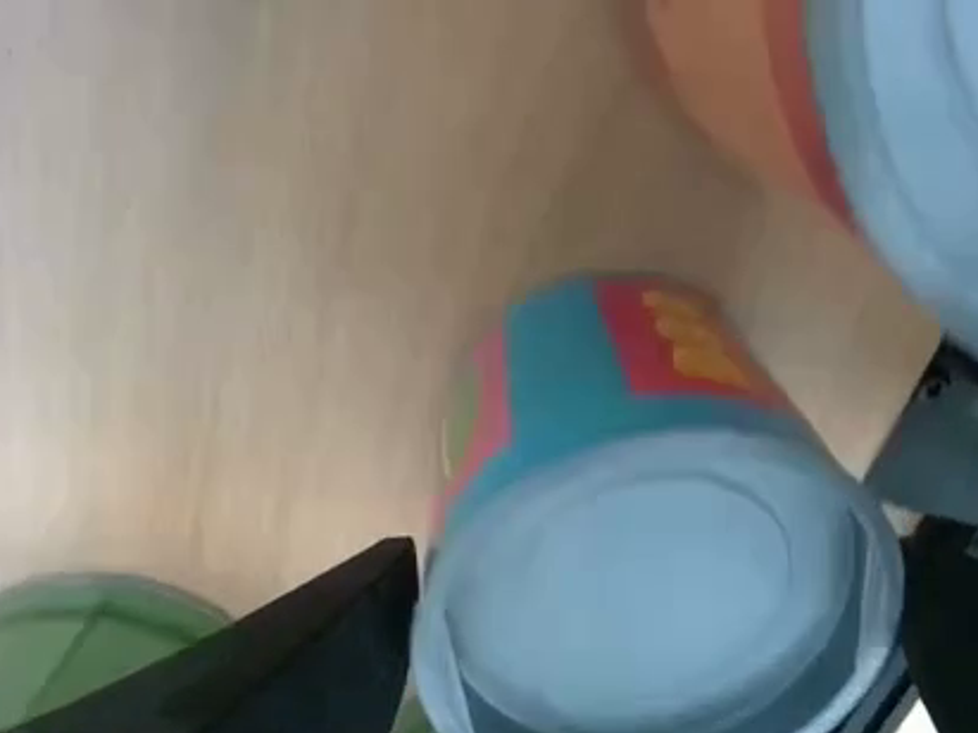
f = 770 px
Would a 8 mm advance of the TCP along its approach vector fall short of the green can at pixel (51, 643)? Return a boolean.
True
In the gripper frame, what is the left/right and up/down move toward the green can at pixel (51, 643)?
Left 108 mm, down 27 mm.
